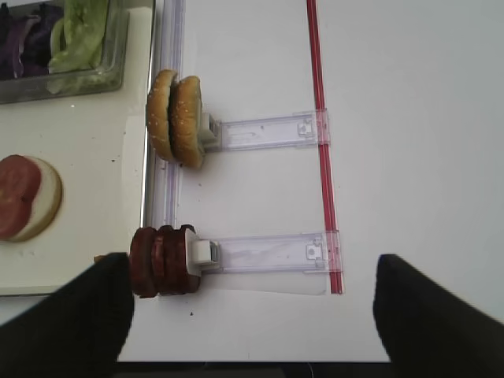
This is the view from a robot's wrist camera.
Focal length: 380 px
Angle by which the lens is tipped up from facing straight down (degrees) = 18°
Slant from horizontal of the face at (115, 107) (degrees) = 1°
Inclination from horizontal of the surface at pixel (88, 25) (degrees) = 3°
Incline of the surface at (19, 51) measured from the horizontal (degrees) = 5°
